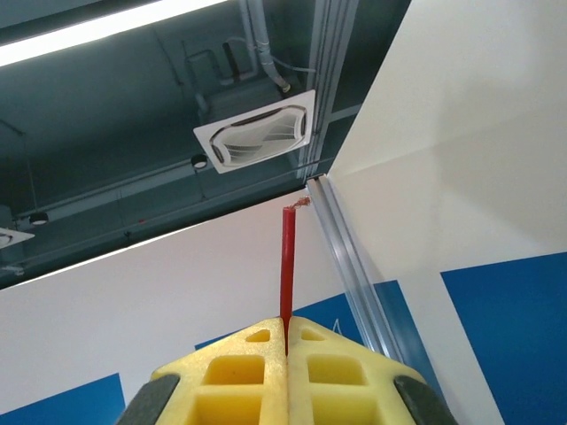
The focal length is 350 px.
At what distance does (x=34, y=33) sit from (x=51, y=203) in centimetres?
235.4

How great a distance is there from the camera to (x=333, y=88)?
3.08m

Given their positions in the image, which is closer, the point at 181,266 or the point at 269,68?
the point at 181,266

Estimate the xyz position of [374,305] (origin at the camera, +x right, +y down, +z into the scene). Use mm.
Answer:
(140, 140, 525)

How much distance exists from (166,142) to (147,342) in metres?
3.09

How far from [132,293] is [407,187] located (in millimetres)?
459

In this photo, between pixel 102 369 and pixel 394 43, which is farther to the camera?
pixel 102 369

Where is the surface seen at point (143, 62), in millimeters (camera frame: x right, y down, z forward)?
(-1082, -1173, 2698)

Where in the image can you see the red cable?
(287,266)

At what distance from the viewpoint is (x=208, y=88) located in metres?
2.52

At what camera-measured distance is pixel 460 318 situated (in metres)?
0.31

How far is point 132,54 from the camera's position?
2.59 meters

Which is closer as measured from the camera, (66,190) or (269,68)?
(269,68)

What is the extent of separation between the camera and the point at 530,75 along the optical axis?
6.66 inches

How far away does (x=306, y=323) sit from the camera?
87 millimetres

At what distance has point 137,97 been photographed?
3.02 m

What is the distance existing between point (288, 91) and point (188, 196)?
1.83 metres

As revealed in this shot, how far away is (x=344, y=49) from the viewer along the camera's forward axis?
2.62m
